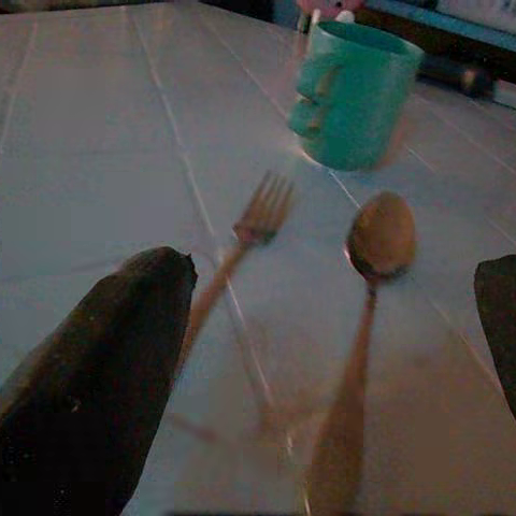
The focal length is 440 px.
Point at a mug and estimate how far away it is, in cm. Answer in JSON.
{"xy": [358, 70], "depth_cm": 27.3}
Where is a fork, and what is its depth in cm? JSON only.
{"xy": [262, 217], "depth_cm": 25.4}
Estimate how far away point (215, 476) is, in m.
0.134
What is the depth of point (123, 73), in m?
0.396
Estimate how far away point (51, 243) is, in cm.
20.2
